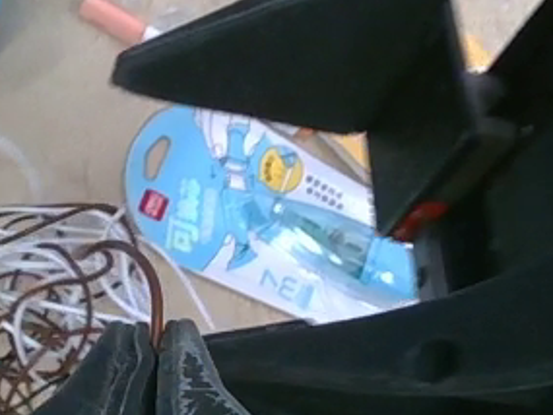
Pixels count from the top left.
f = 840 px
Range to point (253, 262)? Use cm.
38.6 centimetres
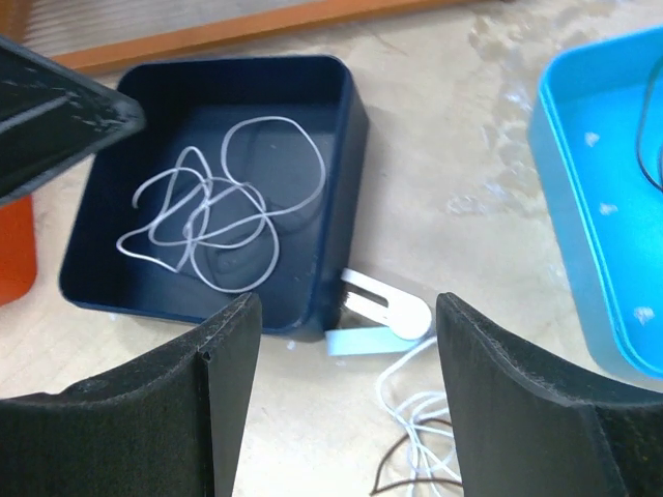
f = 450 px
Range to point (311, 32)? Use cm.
38.0 centimetres
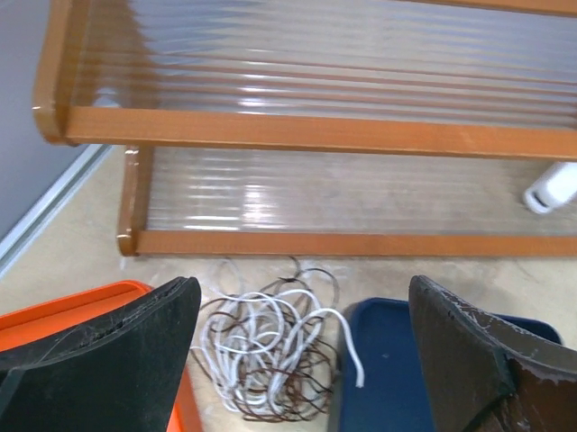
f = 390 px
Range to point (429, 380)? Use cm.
11.7 centimetres
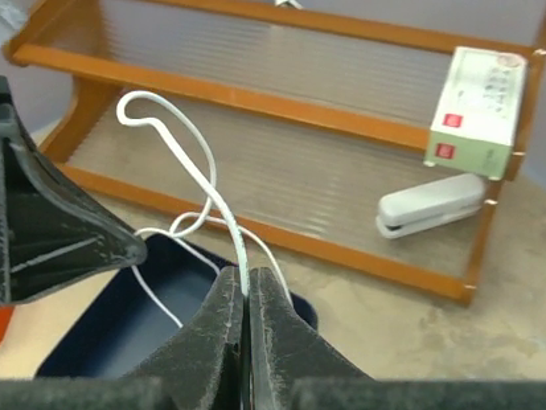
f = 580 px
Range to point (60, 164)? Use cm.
66.0 centimetres
